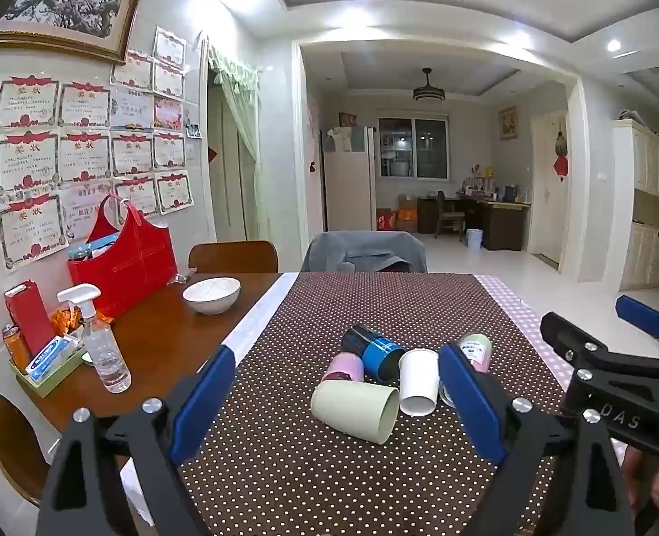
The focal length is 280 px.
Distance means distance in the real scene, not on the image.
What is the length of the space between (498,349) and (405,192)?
16.260ft

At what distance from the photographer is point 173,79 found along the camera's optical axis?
1.07 m

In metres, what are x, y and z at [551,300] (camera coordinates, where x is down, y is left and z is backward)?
(0.305, -2.110, -2.040)

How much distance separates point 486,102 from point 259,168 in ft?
14.56

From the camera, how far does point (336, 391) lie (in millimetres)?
339

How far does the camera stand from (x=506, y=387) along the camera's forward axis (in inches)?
14.77

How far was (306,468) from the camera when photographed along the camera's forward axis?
28.3 cm

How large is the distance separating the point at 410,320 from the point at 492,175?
203.19 inches

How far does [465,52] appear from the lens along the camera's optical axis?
6.316 ft

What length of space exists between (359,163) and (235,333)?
3664mm

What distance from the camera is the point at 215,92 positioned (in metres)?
1.96

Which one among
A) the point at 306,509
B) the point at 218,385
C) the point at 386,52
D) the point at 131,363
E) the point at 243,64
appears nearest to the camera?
the point at 218,385

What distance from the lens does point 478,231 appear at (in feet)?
11.96

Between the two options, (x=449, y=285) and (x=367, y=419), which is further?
(x=449, y=285)

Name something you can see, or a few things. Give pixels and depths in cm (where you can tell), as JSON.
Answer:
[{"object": "blue-and-black cup", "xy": [373, 351], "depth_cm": 43.4}, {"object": "pink cup", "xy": [344, 367], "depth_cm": 40.2}, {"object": "pale green cup", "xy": [356, 413], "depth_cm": 30.6}, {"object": "white bowl", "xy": [212, 294]}, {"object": "spray bottle", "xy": [101, 344], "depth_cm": 37.9}, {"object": "pink-and-green cup", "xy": [476, 348], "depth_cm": 39.2}]

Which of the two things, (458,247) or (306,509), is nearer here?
(306,509)

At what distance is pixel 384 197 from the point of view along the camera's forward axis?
5.13 meters

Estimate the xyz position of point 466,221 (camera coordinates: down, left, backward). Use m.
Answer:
(-0.807, -2.363, -4.382)
